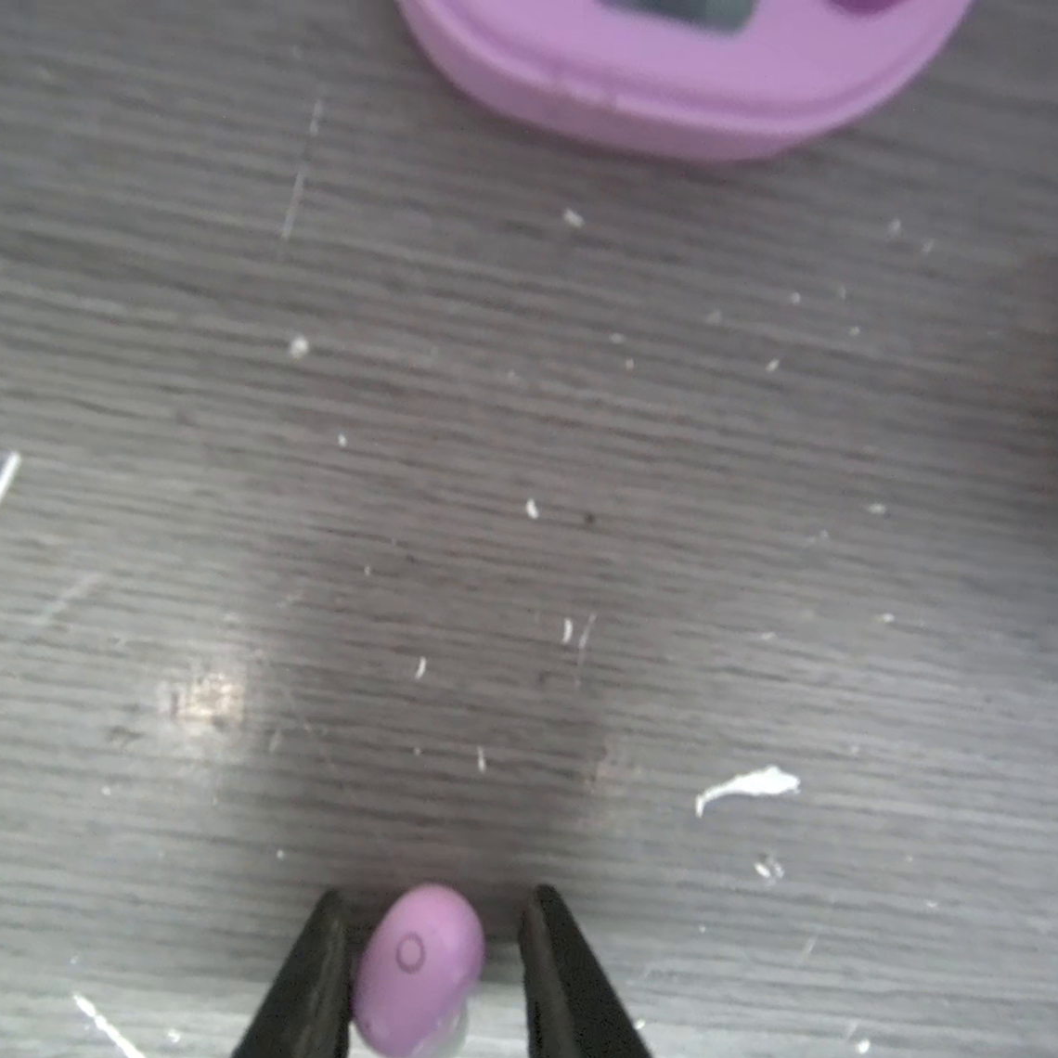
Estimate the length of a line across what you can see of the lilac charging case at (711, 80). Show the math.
Physical size ≈ 4.5 cm
Edges: (451, 80), (909, 80)
Size in the image = 909 - 451 = 458 px
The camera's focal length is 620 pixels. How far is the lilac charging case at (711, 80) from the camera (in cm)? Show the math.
Distance = focal length × physical size / size in the image = 620 × 4.5 / 458 = 6.1 cm
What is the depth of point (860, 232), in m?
0.079
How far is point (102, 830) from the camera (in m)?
0.092
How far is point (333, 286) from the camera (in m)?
0.077
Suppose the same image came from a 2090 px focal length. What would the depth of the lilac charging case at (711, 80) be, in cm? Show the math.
Distance = focal length × physical size / size in the image = 2090 × 4.5 / 458 = 20.5 cm
